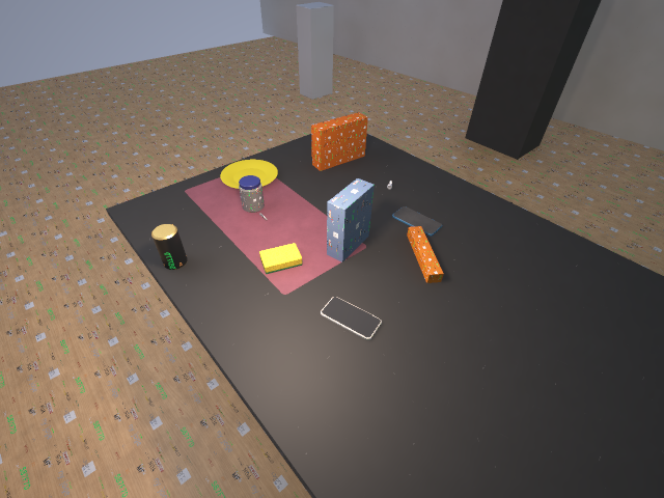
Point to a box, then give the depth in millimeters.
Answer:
[338, 140], 1442 millimeters

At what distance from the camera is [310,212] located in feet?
4.19

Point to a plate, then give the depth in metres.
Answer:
[248,168], 1.477 metres

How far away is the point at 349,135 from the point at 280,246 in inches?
23.84

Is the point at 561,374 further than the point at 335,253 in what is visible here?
No

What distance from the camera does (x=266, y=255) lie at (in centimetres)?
107.1

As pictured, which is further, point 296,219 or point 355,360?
point 296,219

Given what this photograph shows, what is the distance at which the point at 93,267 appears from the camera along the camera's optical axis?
2020 mm

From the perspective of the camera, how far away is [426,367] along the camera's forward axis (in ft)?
2.79

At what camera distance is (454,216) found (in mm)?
1274

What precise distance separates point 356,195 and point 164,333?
47.94 inches

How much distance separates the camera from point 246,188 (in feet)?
3.94

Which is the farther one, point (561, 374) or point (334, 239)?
point (334, 239)

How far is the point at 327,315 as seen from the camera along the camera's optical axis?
3.096 ft

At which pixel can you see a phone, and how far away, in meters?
(351, 317), 0.940 meters

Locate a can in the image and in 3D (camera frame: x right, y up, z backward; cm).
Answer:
(169, 246), at (-43.9, 0.7, -100.4)

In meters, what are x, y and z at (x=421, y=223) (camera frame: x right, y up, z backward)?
(0.297, 0.084, -1.228)

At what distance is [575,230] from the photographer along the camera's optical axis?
7.604 feet

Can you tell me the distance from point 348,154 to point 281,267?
2.174 feet

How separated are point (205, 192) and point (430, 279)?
85.3 cm

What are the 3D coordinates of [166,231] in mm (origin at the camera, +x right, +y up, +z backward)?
(-446, 46, -1001)
